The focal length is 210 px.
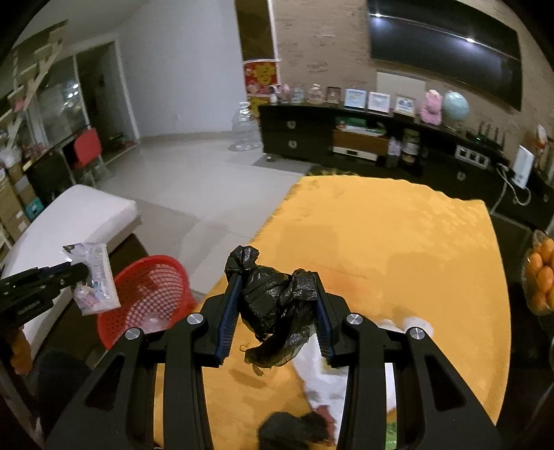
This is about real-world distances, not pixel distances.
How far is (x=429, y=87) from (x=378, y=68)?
0.394 meters

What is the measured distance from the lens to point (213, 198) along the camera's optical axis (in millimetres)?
1258

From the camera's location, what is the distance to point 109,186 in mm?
1803

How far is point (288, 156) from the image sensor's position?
1.583m

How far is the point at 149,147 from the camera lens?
2.552 m

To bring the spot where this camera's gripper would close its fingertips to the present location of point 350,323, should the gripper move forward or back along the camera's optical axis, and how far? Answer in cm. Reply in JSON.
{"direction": "back", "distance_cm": 5.9}

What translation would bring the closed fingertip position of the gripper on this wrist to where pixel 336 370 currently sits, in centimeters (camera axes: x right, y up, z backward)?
(6.4, -11.6, -5.5)

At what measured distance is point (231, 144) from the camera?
6.517 ft

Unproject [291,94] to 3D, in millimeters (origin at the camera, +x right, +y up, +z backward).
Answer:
(110, 907, -1252)

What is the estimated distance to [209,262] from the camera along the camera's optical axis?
2.883ft

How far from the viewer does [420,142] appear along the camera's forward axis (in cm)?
104.4

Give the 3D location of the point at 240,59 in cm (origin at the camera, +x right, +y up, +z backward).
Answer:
(-31.9, 151.2, -147.0)

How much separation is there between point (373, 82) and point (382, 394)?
5.622ft

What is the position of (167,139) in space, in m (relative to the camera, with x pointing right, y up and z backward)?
(-1.548, 1.261, -2.594)

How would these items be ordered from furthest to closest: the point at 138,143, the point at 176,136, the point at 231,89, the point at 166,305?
1. the point at 138,143
2. the point at 176,136
3. the point at 231,89
4. the point at 166,305

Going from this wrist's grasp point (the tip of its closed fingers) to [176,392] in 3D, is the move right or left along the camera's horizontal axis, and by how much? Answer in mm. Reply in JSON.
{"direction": "left", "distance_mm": 28}

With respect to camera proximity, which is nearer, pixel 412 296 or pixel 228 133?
pixel 412 296

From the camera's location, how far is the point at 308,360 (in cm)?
20.0

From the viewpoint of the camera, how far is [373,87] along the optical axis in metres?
1.191

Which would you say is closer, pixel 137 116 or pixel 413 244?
pixel 413 244

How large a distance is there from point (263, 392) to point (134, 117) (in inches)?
157.01

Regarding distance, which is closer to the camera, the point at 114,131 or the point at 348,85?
the point at 348,85

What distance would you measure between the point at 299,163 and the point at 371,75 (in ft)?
2.923

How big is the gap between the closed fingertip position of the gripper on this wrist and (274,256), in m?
0.231

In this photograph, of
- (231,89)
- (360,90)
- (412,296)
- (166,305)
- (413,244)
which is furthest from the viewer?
(231,89)

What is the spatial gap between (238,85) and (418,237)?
199.1 centimetres

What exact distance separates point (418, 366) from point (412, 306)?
0.900ft
